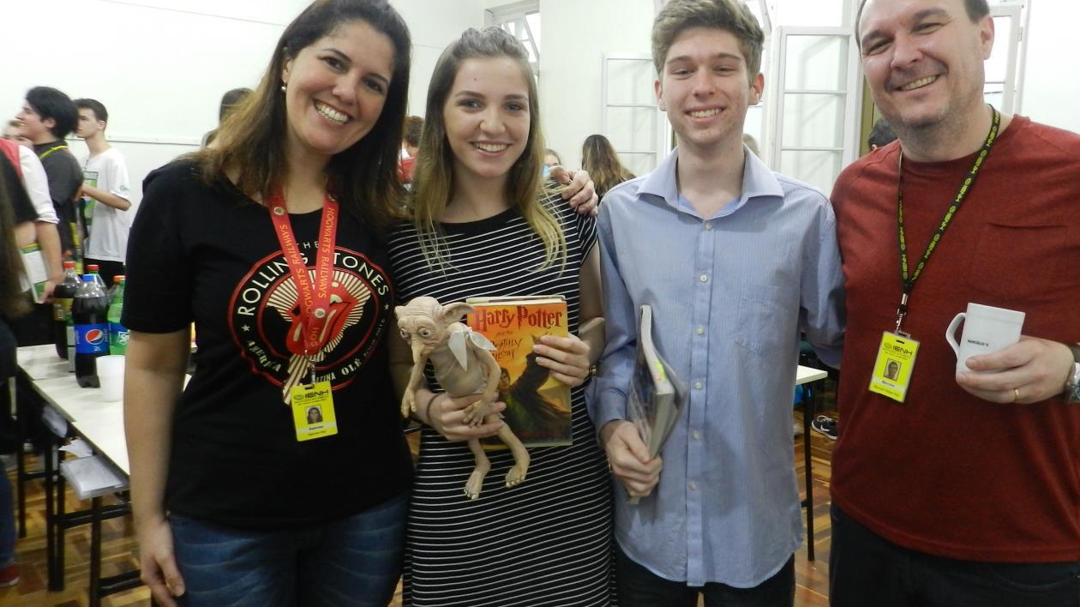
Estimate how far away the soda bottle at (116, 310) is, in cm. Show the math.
Opposite edges: (115, 277), (119, 355)
Physical size ≈ 30.6 cm
Size in the image = √((119 - 115)² + (355 - 277)²) = 78 px
Focal length ≈ 740 px
Distance from the camera = focal length × physical size / size in the image = 740 × 30.6 / 78 = 290.3 cm
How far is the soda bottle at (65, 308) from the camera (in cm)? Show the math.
Opposite edges: (68, 261), (60, 357)
Physical size ≈ 38.2 cm
Size in the image = √((68 - 60)² + (357 - 261)²) = 96 px
Distance from the camera = focal length × physical size / size in the image = 740 × 38.2 / 96 = 294.5 cm
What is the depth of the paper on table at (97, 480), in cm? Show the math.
Opposite edges: (64, 478), (123, 478)
Physical size ≈ 17.5 cm
Size in the image = 123 - 64 = 59 px
Distance from the camera = focal length × physical size / size in the image = 740 × 17.5 / 59 = 219.5 cm
